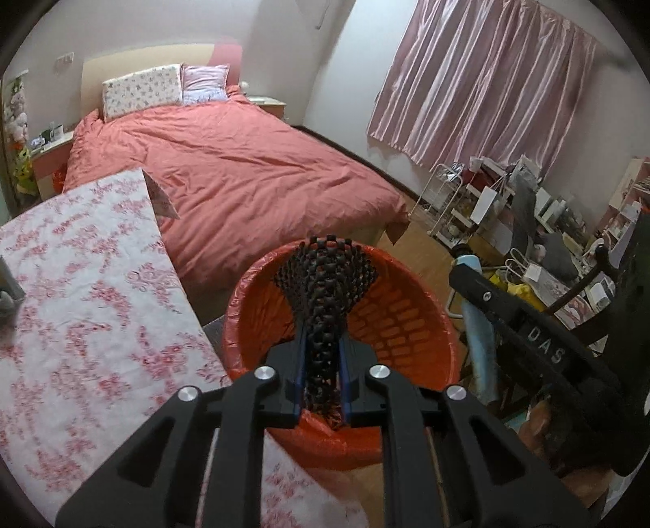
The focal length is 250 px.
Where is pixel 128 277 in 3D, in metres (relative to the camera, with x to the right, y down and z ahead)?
(-0.204, 0.012, 0.202)

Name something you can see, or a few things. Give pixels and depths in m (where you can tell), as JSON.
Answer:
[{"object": "black mesh net", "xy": [325, 276]}, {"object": "red cover", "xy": [243, 162], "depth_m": 0.988}, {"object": "orange bin", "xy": [410, 337], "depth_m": 0.348}, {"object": "pink floral cloth", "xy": [81, 284]}, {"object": "blue tube", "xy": [479, 349]}]

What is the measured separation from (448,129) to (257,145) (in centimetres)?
168.9

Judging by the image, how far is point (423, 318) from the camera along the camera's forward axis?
331 millimetres

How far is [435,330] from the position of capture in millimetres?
307

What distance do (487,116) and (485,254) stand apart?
118.6 centimetres

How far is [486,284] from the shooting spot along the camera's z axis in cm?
12.5

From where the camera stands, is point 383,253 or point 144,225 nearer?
point 144,225

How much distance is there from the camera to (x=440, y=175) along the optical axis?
1807mm

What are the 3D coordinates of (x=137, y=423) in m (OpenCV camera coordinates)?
(-0.142, 0.120, 0.120)

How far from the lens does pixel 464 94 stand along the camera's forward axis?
5.007 feet

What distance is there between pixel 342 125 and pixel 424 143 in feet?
3.493

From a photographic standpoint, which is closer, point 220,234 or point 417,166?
point 220,234

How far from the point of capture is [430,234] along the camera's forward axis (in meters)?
1.946

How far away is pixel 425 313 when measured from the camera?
32.7cm

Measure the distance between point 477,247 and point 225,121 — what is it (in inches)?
76.42

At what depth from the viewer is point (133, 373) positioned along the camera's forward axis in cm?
14.6

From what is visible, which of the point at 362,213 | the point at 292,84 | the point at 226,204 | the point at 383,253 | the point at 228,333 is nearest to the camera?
the point at 228,333
